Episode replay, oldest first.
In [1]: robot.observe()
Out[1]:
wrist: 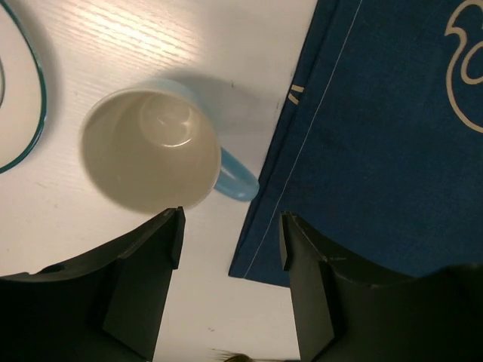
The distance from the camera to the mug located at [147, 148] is twenty-six centimetres.
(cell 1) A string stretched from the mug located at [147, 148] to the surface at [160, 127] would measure two centimetres.
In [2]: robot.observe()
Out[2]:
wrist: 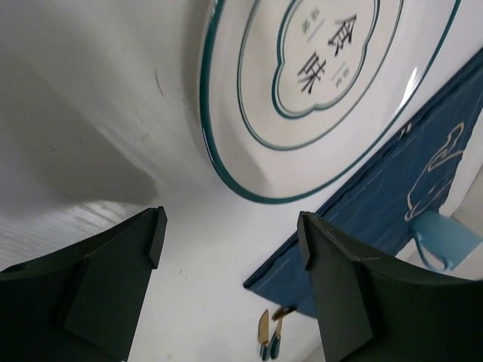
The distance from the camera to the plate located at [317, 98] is eighteen centimetres.
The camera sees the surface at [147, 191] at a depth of fifteen centimetres.
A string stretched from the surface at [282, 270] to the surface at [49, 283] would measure twenty-six centimetres.
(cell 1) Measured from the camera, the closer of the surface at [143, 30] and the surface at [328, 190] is the surface at [143, 30].
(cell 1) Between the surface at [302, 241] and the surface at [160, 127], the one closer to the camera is the surface at [302, 241].
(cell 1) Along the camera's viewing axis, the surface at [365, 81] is twenty-seven centimetres out.
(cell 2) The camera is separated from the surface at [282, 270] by thirty-one centimetres.
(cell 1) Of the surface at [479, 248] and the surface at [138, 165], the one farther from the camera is the surface at [479, 248].
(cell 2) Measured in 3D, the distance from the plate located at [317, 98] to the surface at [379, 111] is nine centimetres.
